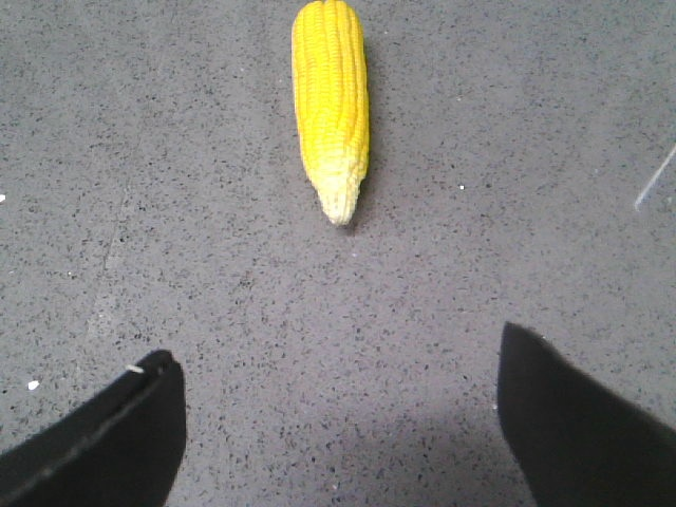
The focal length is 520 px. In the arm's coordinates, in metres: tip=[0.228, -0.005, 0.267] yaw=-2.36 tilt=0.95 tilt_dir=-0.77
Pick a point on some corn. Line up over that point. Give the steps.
Corn: at (327, 39)
Spot straight below the gripper: (357, 494)
Gap right in the picture ~ -0.012 m
Gap up in the picture ~ 0.268 m
Picture right, in the arm's axes = (cos(yaw), sin(yaw)) = (cos(-2.36), sin(-2.36)) = (-0.710, -0.704)
Picture up, in the arm's axes = (-sin(yaw), cos(yaw)) = (0.704, -0.710)
Move = gap right * picture right + gap up * picture up = -0.012 * (-0.710, -0.704) + 0.268 * (0.704, -0.710) = (0.197, -0.182) m
Goal = tip + move = (0.228, -0.005) + (0.197, -0.182) = (0.425, -0.187) m
Length of the move = sqrt(0.197**2 + (-0.182)**2) = 0.268 m
Lined up before the move (within 0.02 m)? 0.268 >= 0.02, so no
